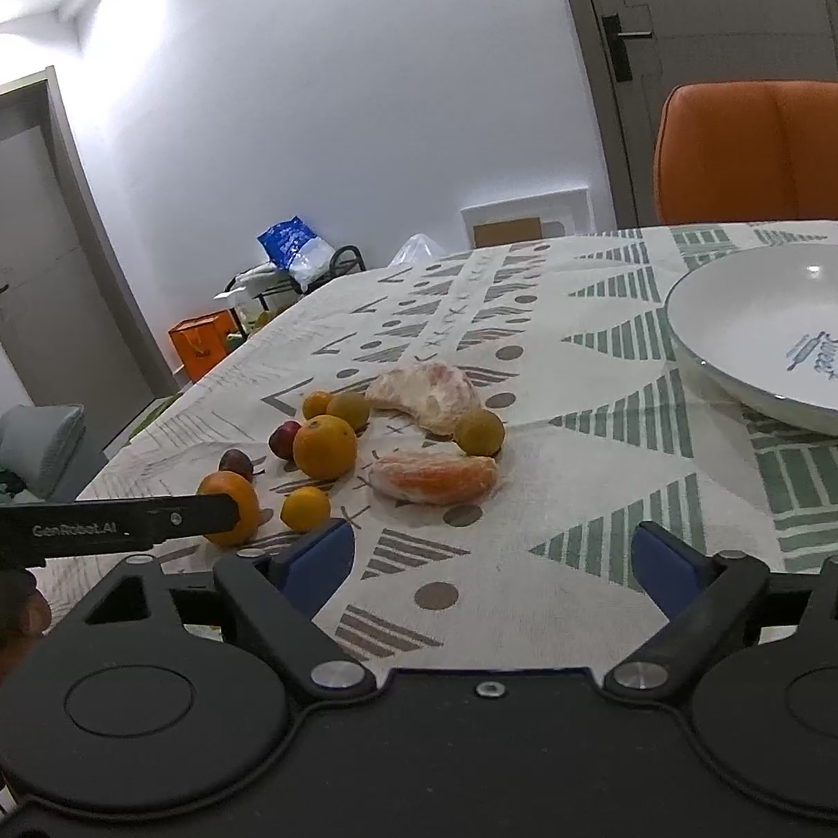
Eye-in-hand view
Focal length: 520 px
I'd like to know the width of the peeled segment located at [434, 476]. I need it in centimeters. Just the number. 2.8
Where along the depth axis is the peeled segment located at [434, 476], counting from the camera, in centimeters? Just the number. 24.7
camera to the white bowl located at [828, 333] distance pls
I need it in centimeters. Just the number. 27.7
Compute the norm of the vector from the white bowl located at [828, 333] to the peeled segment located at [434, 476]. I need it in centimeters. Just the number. 25.6
